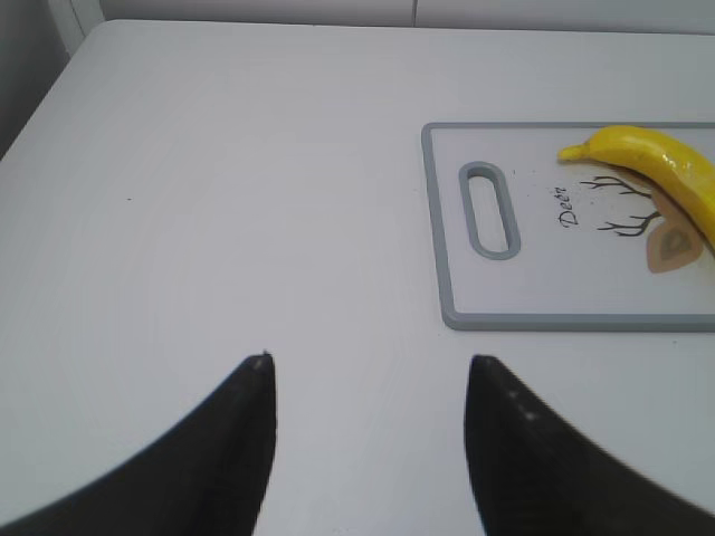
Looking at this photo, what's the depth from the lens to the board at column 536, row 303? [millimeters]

402

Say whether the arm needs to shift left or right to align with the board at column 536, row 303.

right

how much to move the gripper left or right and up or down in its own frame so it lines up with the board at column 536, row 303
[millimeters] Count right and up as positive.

125, -103

